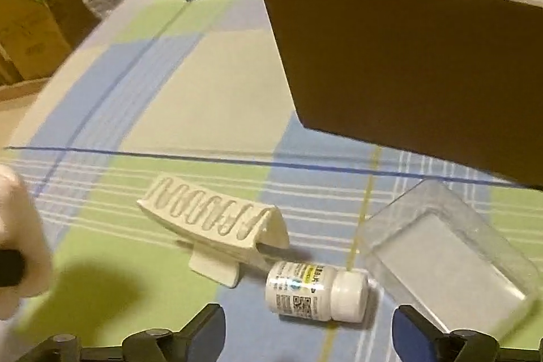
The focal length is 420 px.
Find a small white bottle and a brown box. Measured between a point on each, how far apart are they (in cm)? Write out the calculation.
Small white bottle: pixel (298, 289), depth ~ 19.9 cm
Brown box: pixel (496, 66), depth ~ 18.1 cm
Gap across the image ~ 14.3 cm
Depth gap = 19.9 - 18.1 = 1.8 cm
Straight-line distance = sqrt(gap across the image**2 + depth gap**2) = sqrt(14.3**2 + 1.8**2) = 14.4 cm
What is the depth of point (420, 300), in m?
0.210
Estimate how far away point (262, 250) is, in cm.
23.5
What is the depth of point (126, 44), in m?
0.445
